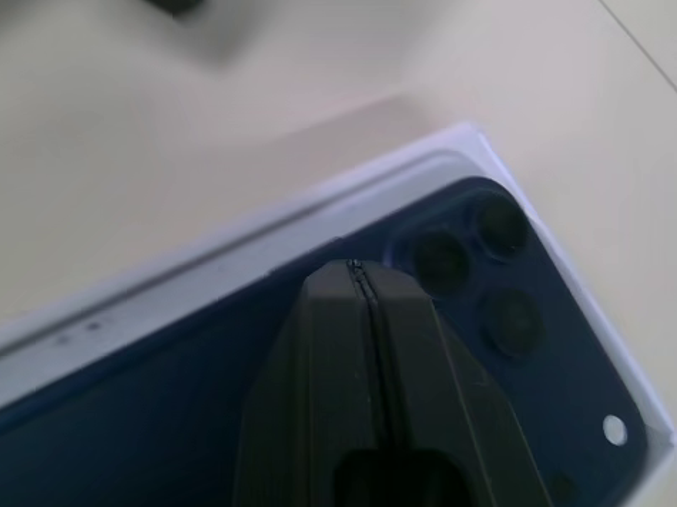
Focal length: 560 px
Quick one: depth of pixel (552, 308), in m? Maybe 0.123 meters.
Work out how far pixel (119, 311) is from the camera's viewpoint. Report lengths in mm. Roughly 96 millimeters from the viewpoint.
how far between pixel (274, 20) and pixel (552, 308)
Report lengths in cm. It comes to 9.8 centimeters.
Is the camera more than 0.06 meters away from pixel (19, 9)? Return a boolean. True
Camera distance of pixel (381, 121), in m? Depth: 0.147 meters.
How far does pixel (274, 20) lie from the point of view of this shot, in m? I'd say 0.145 meters.
